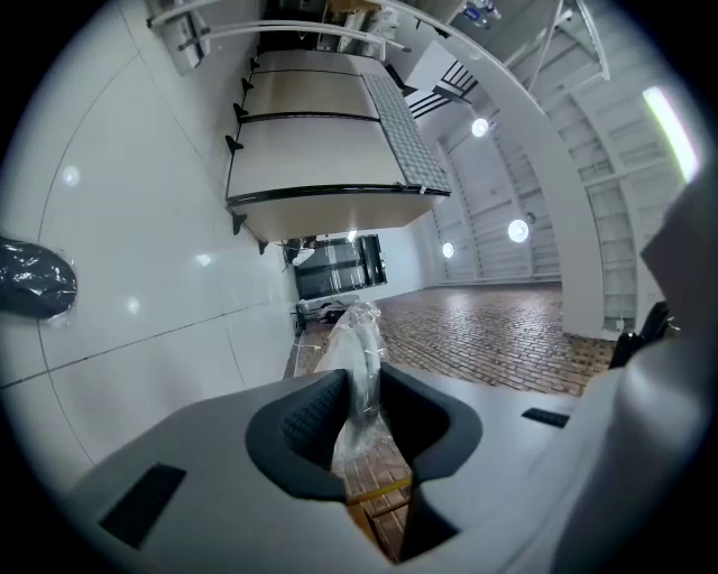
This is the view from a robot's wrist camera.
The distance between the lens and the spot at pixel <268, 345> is 1.32 m.
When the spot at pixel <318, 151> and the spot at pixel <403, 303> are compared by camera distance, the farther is the spot at pixel <403, 303>.
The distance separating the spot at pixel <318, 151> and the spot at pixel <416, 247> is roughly 5.80 m.
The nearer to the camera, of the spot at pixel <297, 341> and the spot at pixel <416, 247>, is the spot at pixel <297, 341>.
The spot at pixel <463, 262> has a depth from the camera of 5.45 m.
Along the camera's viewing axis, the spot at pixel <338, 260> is 5.61 m out.
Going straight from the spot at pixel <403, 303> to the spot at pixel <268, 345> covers 3.63 m.
